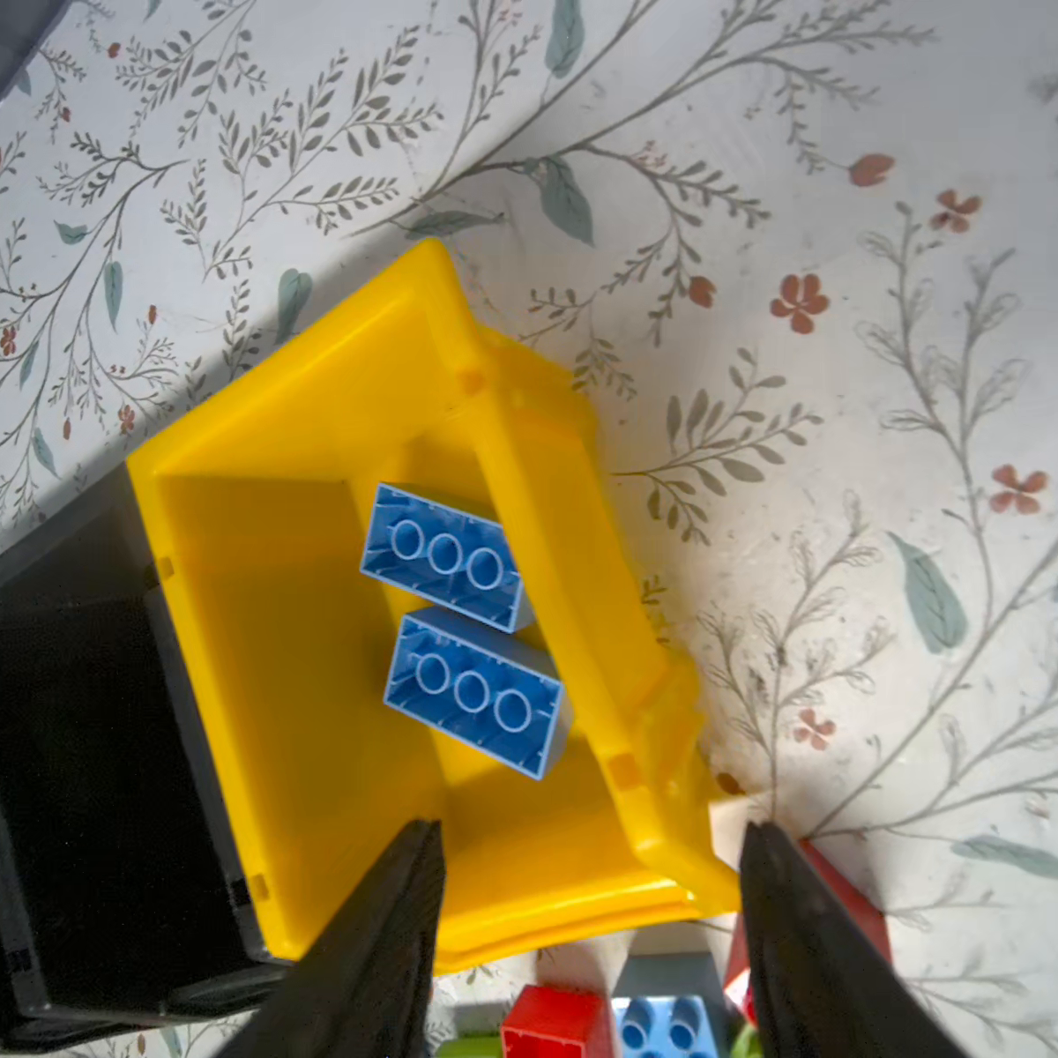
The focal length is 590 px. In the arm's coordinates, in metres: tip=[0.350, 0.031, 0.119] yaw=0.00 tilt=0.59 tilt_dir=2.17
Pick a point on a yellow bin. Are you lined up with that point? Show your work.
Yellow bin: at (397, 394)
Spot straight below the gripper: (660, 771)
Error right in the picture ~ -0.094 m
Error up in the picture ~ 0.088 m
Picture right, in the arm's axes = (cos(yaw), sin(yaw)) = (cos(0.00), sin(0.00)) = (1.000, 0.000)
Picture up, in the arm's axes = (-sin(yaw), cos(yaw)) = (0.000, 1.000)
Move = error right * picture right + error up * picture up = -0.094 * (1.000, 0.000) + 0.088 * (0.000, 1.000) = (-0.094, 0.088) m
Target = tip + move = (0.350, 0.031) + (-0.094, 0.088) = (0.256, 0.119) m
Distance to move = sqrt((-0.094)**2 + 0.088**2) = 0.129 m
Lined up (within 0.02 m)? 0.129 >= 0.02, so no
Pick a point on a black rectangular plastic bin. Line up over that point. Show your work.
Black rectangular plastic bin: at (44, 765)
Spot straight below the gripper: (660, 771)
Error right in the picture ~ -0.247 m
Error up in the picture ~ -0.038 m
Picture right, in the arm's axes = (cos(yaw), sin(yaw)) = (cos(0.00), sin(0.00)) = (1.000, 0.000)
Picture up, in the arm's axes = (-sin(yaw), cos(yaw)) = (0.000, 1.000)
Move = error right * picture right + error up * picture up = -0.247 * (1.000, 0.000) + (-0.038) * (0.000, 1.000) = (-0.247, -0.038) m
Target = tip + move = (0.350, 0.031) + (-0.247, -0.038) = (0.103, -0.007) m
Distance to move = sqrt((-0.247)**2 + (-0.038)**2) = 0.250 m
Lined up to begin with (within 0.02 m)? 0.250 >= 0.02, so no
